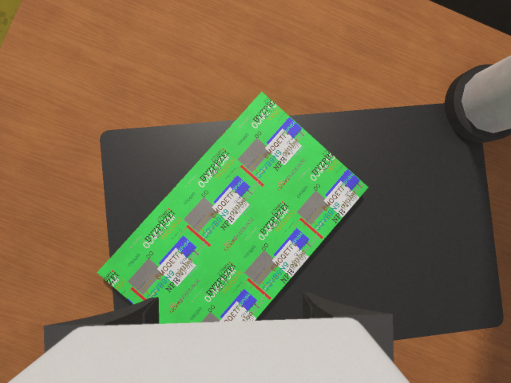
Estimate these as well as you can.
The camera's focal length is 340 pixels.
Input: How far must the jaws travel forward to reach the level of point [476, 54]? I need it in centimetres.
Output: About 25.4 centimetres
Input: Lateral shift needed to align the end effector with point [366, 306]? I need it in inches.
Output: Right by 5.7 inches
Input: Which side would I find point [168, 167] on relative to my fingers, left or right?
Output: Left
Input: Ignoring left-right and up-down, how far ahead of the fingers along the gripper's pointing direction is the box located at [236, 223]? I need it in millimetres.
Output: About 205 millimetres
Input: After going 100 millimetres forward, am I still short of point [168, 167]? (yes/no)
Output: Yes
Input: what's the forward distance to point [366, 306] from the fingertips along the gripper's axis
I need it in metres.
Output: About 0.234 metres
